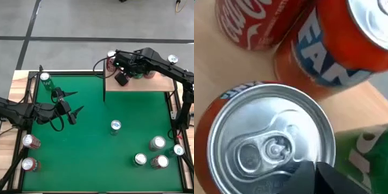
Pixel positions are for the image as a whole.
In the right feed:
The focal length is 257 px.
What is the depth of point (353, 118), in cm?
25.5
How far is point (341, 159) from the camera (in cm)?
18.2
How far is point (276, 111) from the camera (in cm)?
11.3
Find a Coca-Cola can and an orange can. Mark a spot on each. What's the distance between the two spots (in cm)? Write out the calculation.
Coca-Cola can: at (253, 16), depth ≈ 16.7 cm
Orange can: at (265, 145), depth ≈ 10.8 cm
Gap in the image plane ≈ 8.2 cm
Depth gap = 16.7 − 10.8 = 5.9 cm
Straight-line distance = √(gap in the image plane² + depth gap²) = √(8.2² + 5.9²) = 10.1 cm
